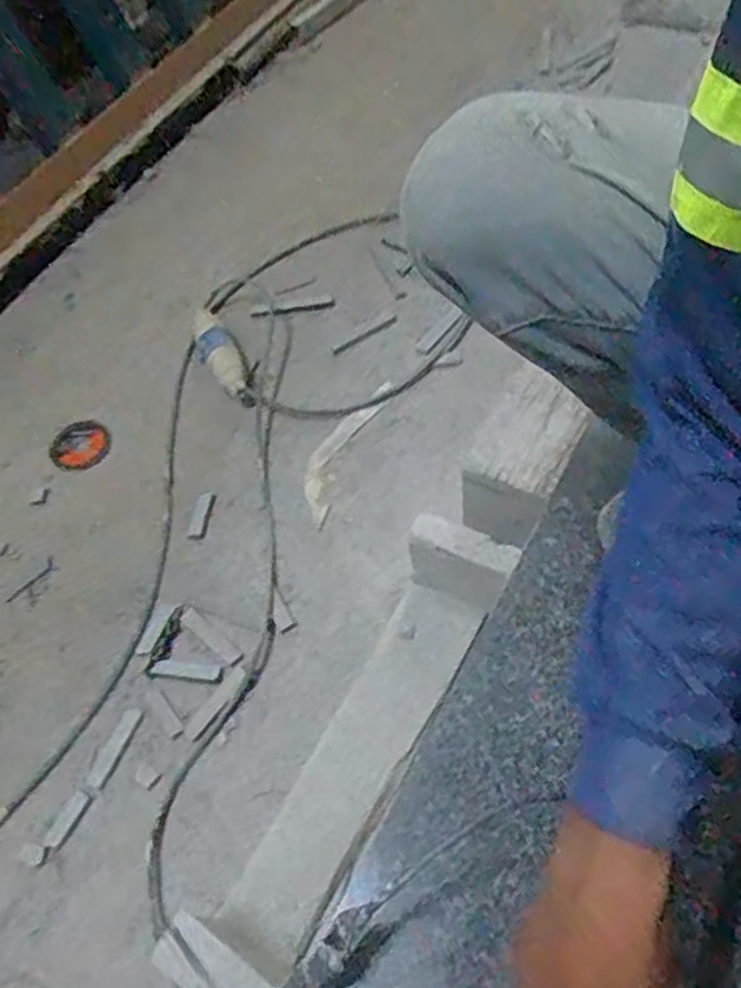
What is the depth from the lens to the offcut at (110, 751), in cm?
77.7
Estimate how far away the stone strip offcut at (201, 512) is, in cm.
91.8
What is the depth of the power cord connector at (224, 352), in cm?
104.2
